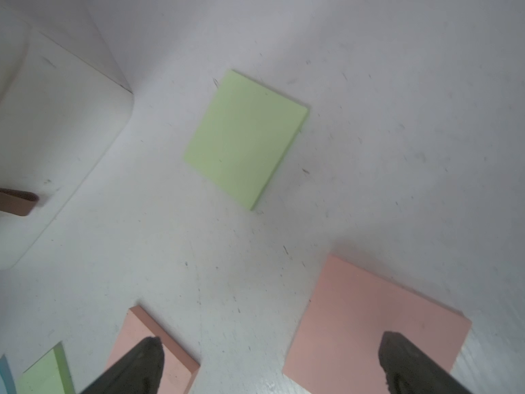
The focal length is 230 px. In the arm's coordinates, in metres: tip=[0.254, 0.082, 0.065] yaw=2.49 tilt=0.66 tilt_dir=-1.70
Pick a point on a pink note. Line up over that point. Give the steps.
Pink note: pixel (372, 317)
Where the gripper would land: (290, 305)
Offset right in the image ≈ 0.048 m
Offset up in the image ≈ -0.002 m
Image right, in the arm's axes = (cos(yaw), sin(yaw)) = (cos(2.49), sin(2.49)) = (-0.795, 0.606)
Image up, in the arm's axes = (-sin(yaw), cos(yaw)) = (-0.606, -0.795)
Move = offset right × image right + offset up × image up = 0.048 × (-0.795, 0.606) + (-0.002) × (-0.606, -0.795) = (-0.037, 0.031) m
Goal = tip + move = (0.254, 0.082) + (-0.037, 0.031) = (0.217, 0.113) m
Distance to move = √((-0.037)² + 0.031²) = 0.048 m
Already lined up (within 0.02 m)? 0.048 ≥ 0.02, so no
